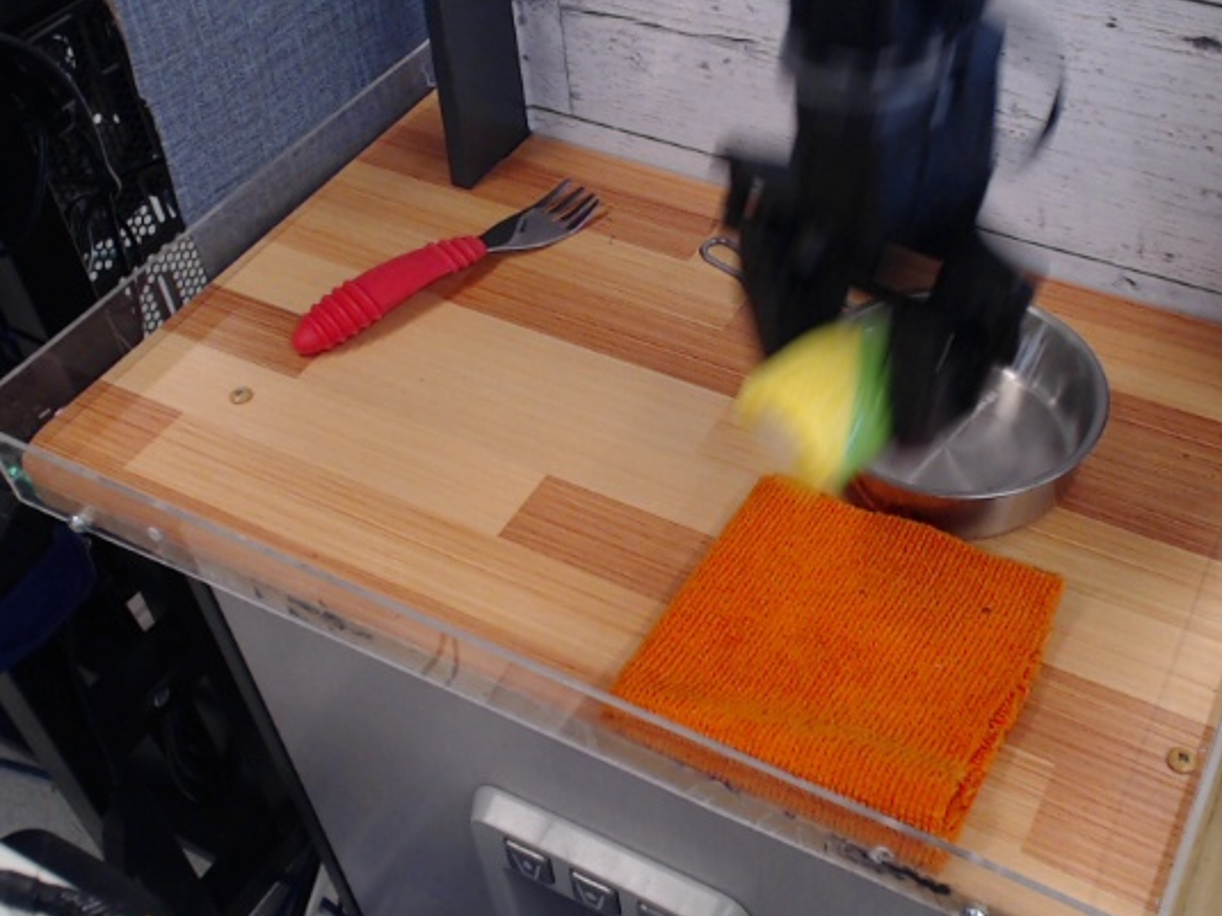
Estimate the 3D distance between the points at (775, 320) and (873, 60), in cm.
9.3
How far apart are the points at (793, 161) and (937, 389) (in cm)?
7.5
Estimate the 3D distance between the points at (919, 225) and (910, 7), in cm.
5.8
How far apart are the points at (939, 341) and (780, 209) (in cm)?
6.4
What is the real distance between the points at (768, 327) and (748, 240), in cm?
2.7
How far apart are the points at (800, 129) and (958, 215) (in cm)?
4.5
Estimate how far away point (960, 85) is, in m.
0.336
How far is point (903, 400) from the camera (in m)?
0.361
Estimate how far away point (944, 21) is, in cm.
32.6
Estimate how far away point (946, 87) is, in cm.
33.3
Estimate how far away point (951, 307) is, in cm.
34.2
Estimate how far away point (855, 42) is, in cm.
31.4
